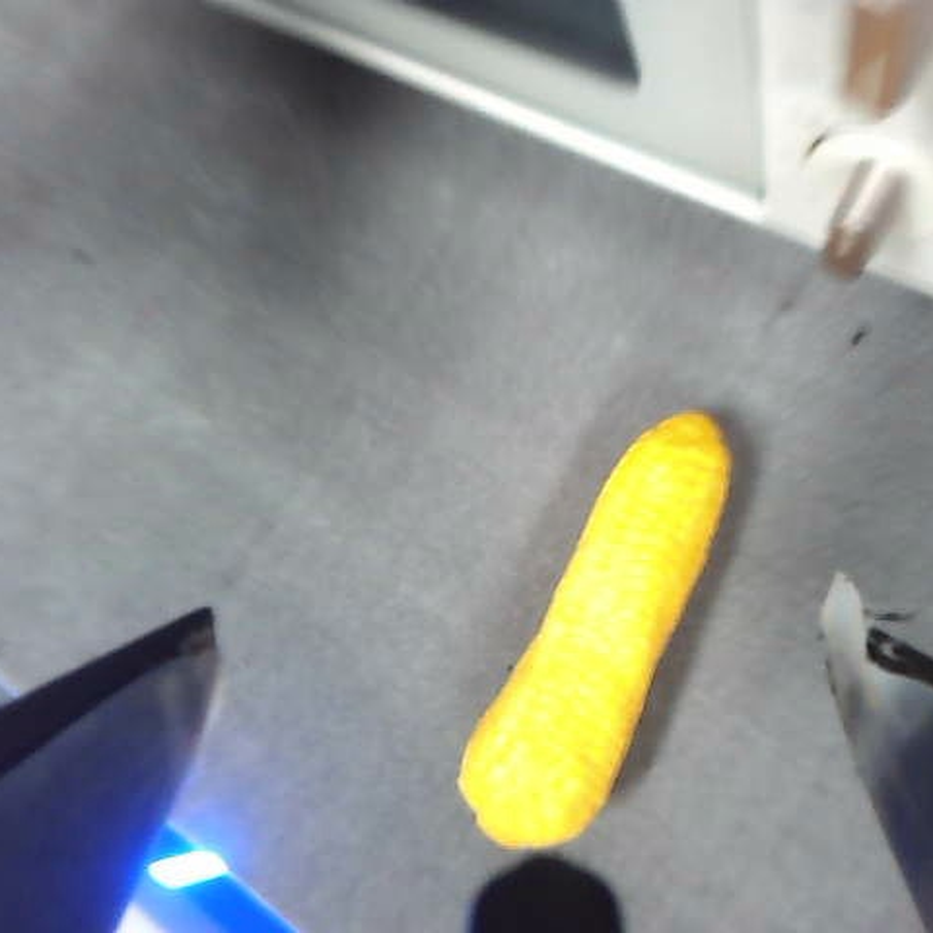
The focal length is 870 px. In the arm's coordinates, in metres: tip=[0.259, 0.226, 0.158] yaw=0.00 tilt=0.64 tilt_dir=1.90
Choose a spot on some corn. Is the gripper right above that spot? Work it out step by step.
Corn: pixel (545, 753)
Going straight down, the gripper lands at: (641, 653)
Offset right in the image ≈ -0.022 m
Offset up in the image ≈ -0.027 m
Image right, in the arm's axes = (cos(yaw), sin(yaw)) = (cos(0.00), sin(0.00)) = (1.000, 0.000)
Image up, in the arm's axes = (-sin(yaw), cos(yaw)) = (0.000, 1.000)
Move = offset right * image right + offset up * image up = -0.022 * (1.000, 0.000) + (-0.027) * (0.000, 1.000) = (-0.022, -0.027) m
Goal = tip + move = (0.259, 0.226) + (-0.022, -0.027) = (0.237, 0.199) m
Distance to move = sqrt((-0.022)^2 + (-0.027)^2) = 0.035 m
Lined up (within 0.02 m)? 0.035 >= 0.02, so no
